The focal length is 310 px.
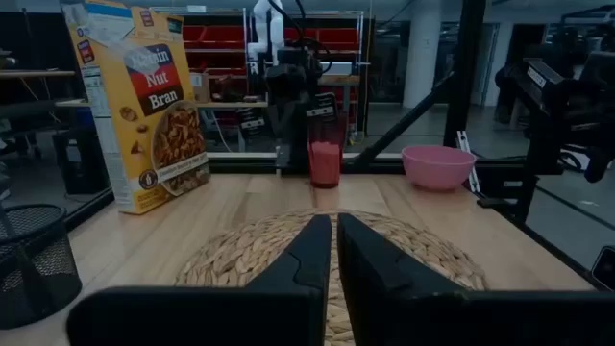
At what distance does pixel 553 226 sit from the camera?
2.272m

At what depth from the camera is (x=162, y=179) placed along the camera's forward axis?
1.897 ft

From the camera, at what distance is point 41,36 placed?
3877 millimetres

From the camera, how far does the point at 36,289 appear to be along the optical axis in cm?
31.7

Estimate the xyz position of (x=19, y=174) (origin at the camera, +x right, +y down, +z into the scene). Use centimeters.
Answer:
(-308.9, -1.1, 327.8)

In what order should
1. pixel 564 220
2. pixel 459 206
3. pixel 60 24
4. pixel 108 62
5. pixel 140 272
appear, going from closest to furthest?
pixel 140 272 < pixel 108 62 < pixel 459 206 < pixel 564 220 < pixel 60 24

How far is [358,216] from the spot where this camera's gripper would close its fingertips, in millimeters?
428

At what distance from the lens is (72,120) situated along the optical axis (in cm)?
306.5

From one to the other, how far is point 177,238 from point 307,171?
36.4 cm

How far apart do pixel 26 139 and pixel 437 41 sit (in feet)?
19.837

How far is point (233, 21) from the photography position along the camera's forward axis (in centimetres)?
443.2

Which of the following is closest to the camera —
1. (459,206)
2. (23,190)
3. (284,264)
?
(284,264)

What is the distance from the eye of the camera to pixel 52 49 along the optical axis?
3.936m

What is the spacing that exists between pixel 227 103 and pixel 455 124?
249.0 cm

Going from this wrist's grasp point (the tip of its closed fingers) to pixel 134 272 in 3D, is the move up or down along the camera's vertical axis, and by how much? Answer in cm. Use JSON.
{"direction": "down", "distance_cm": 10.5}

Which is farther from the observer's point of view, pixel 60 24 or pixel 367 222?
pixel 60 24

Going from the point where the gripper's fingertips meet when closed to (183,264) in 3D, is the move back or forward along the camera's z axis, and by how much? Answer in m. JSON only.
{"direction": "forward", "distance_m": 0.299}

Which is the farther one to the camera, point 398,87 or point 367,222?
point 398,87

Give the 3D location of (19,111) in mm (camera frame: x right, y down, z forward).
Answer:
(-3020, -671, 3206)

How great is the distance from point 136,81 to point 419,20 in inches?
219.80

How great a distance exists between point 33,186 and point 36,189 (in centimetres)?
12.2

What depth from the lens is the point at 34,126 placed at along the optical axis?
3.517m

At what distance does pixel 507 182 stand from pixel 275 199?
0.584 meters

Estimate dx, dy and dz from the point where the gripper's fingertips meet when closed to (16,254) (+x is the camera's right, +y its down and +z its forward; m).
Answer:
(-0.291, 0.056, 0.186)

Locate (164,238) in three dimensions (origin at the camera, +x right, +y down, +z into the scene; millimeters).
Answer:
(-220, 96, 470)

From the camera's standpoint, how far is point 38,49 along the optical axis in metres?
3.892

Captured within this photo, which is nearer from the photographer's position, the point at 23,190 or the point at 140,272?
the point at 140,272
